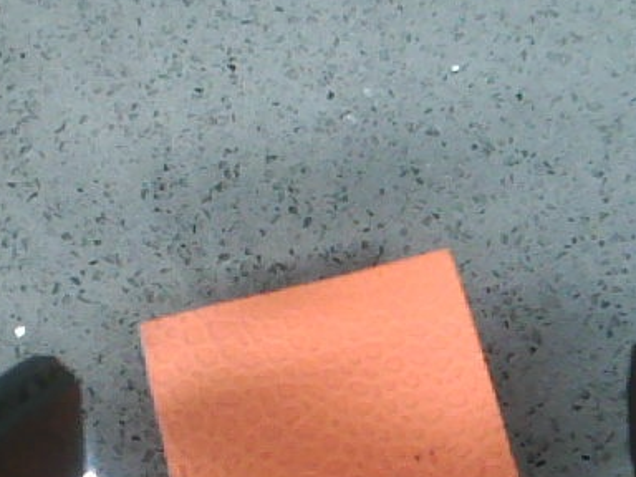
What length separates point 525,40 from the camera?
0.780ft

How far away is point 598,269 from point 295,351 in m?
0.108

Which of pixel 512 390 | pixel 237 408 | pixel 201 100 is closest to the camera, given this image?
pixel 237 408

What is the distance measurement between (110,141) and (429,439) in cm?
12.7

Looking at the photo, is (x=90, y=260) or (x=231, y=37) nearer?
(x=90, y=260)

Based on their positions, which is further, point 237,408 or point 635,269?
point 635,269

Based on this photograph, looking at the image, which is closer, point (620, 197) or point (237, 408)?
point (237, 408)

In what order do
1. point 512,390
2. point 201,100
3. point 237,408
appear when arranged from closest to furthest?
point 237,408 → point 512,390 → point 201,100

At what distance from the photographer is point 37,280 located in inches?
8.29

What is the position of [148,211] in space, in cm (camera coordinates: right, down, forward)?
(-4.5, -0.7, 21.7)

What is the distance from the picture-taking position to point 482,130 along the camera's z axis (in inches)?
9.00

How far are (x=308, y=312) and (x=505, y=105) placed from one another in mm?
112

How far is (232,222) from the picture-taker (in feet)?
0.713

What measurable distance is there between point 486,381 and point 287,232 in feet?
0.281

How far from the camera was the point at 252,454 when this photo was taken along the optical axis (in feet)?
0.461

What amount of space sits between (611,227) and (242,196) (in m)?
0.102

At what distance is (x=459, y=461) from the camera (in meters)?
0.141

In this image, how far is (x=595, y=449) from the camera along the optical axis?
8.01 inches

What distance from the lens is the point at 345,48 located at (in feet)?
0.770

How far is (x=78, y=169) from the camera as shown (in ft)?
0.722

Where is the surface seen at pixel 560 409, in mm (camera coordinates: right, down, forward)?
(62, 44, 206)

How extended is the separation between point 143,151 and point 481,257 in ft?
0.314

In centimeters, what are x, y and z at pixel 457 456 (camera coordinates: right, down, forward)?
(2.4, 3.8, 14.1)
